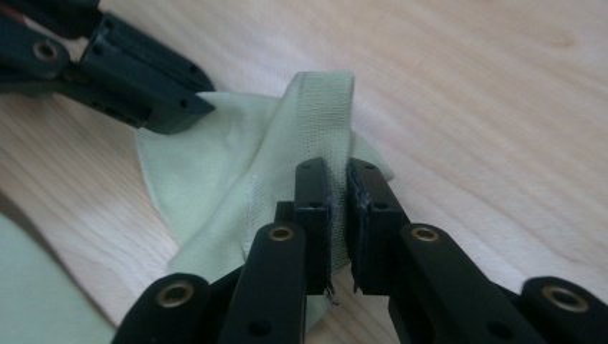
whats closer to the camera pixel [125, 17] or pixel [248, 156]
Answer:
pixel [248, 156]
Of pixel [367, 103] and pixel [342, 177], which has the smaller depth?
Answer:
pixel [342, 177]
Find the distance between pixel [32, 122] and pixel [248, 156].
Answer:
around 10.7 cm
Do you think pixel [416, 224] or pixel [422, 46] is closer to the camera?
Answer:
pixel [416, 224]
